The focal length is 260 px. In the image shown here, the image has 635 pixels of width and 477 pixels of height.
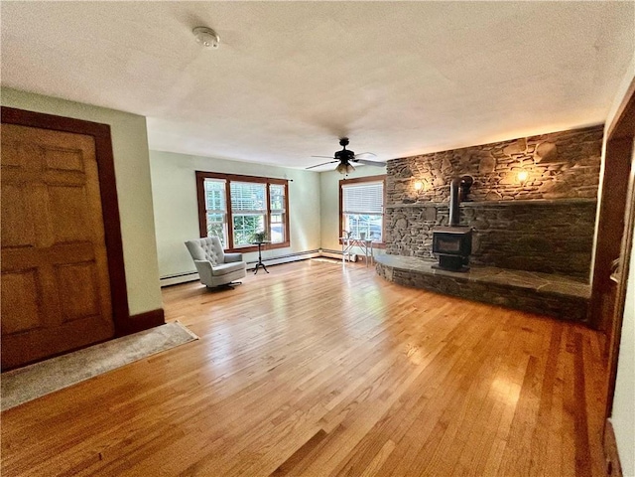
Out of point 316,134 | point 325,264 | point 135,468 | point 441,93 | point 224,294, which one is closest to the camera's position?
point 135,468

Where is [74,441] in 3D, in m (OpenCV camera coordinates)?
(-1.52, 1.27, 1.61)

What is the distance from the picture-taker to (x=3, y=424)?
1741 mm

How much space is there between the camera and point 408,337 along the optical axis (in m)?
2.81

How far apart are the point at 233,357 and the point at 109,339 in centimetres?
149

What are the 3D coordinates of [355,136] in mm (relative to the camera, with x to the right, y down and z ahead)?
(564, -1501, 3793)

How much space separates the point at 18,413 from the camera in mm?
1827

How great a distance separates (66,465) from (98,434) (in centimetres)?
20

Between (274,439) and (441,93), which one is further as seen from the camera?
(441,93)

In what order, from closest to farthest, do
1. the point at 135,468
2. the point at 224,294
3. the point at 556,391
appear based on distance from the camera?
the point at 135,468 → the point at 556,391 → the point at 224,294

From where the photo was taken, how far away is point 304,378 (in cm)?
217

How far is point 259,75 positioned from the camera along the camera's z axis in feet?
6.70

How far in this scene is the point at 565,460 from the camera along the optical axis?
143 centimetres

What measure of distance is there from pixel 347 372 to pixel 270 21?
256 centimetres

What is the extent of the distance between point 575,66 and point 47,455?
4.40 meters

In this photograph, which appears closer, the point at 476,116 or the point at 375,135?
the point at 476,116

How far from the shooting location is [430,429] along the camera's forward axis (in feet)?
5.39

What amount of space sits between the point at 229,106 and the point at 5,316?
278cm

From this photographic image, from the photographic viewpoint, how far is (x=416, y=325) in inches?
122

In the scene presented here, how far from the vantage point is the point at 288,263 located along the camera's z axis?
682cm

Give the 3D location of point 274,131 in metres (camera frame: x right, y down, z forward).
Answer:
(-0.59, -1.46, 3.53)

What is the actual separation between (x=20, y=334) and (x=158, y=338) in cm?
109

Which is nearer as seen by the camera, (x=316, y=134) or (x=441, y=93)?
(x=441, y=93)
